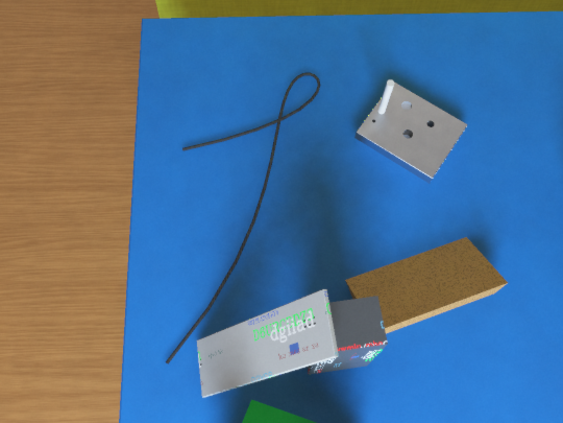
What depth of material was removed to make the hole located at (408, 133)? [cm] around 1.3 centimetres
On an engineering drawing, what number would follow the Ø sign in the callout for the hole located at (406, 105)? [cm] around 1.2 centimetres
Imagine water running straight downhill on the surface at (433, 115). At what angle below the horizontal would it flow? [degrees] around 1 deg
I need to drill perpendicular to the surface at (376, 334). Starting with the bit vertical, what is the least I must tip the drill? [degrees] around 0 deg
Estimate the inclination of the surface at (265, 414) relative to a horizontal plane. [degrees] around 54 deg
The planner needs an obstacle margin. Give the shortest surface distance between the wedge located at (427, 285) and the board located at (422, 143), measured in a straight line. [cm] around 7.3 centimetres
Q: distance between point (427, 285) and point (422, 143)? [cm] around 17.2 centimetres
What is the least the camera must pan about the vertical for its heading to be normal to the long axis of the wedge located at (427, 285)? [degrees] around 20 deg
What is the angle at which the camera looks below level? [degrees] around 69 deg
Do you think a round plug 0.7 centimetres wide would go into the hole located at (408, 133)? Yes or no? yes
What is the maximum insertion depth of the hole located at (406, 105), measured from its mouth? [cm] around 0.4 centimetres
